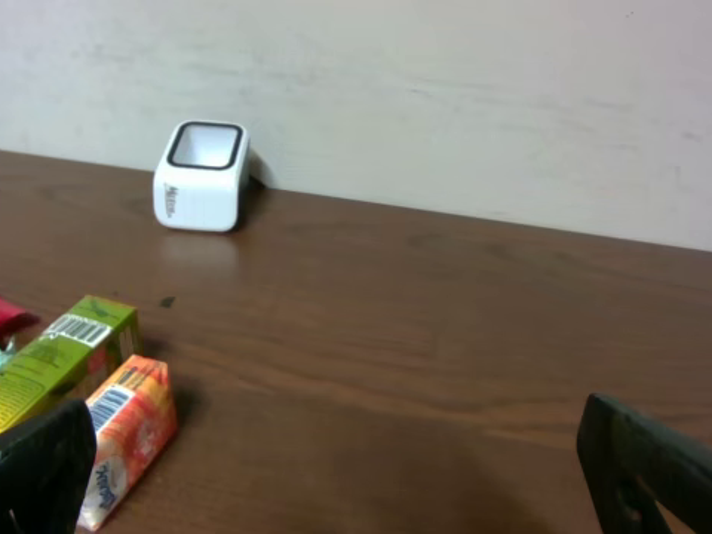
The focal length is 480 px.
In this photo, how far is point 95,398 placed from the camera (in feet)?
0.762

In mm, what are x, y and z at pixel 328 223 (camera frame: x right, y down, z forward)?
(-32, -50, 551)

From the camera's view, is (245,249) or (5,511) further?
(245,249)

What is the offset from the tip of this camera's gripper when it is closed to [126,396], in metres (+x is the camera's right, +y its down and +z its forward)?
(-0.110, 0.031, 0.142)

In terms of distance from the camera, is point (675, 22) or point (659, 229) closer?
point (675, 22)

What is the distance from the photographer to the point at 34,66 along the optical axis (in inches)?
22.93

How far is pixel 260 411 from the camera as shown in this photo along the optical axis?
0.305m

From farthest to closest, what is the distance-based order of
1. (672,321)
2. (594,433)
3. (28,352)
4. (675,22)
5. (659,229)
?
(659,229) → (675,22) → (672,321) → (28,352) → (594,433)

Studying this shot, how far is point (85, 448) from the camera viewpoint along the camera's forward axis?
0.290 ft

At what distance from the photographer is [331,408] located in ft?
1.033

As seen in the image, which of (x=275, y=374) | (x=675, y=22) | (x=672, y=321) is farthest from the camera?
(x=675, y=22)

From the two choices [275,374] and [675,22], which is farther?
[675,22]

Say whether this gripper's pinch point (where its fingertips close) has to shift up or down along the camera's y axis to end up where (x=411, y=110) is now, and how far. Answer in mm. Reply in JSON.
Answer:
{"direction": "up", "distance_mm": 213}

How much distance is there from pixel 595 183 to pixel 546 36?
0.175 m

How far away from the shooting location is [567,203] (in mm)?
584

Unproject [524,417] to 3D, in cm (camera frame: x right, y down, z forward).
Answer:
(11.2, 10.0, 32.7)

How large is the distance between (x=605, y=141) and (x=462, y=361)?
0.334 meters

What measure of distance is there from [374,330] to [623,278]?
0.291m

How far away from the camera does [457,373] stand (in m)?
0.359

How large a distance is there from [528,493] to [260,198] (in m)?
0.436

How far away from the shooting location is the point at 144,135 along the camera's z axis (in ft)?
1.998

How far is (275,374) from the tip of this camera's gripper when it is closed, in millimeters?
249

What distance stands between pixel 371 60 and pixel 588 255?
32.4 cm

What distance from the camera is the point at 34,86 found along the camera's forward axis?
0.595 meters

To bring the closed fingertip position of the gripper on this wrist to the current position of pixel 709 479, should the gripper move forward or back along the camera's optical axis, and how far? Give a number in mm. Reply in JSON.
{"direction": "back", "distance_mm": 26}

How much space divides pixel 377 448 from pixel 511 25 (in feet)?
1.437

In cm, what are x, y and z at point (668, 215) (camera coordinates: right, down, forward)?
(36.2, -6.0, 57.5)
